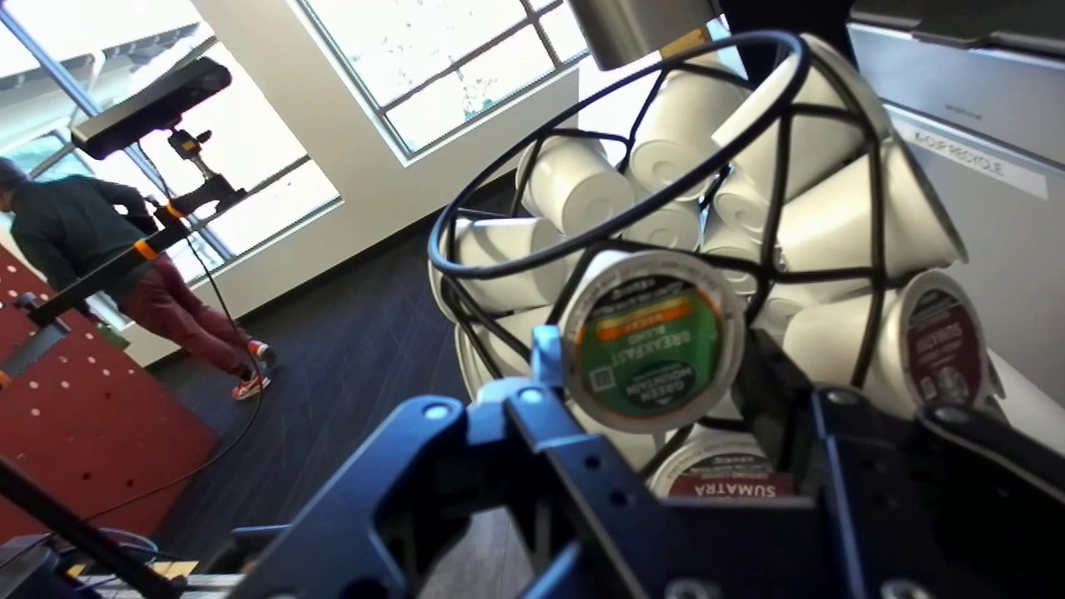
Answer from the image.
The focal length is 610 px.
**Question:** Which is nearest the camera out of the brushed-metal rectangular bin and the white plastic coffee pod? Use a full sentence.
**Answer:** Of the white plastic coffee pod and the brushed-metal rectangular bin, the one nearer the lens is the white plastic coffee pod.

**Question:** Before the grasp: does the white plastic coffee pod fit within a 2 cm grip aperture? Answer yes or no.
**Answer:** no

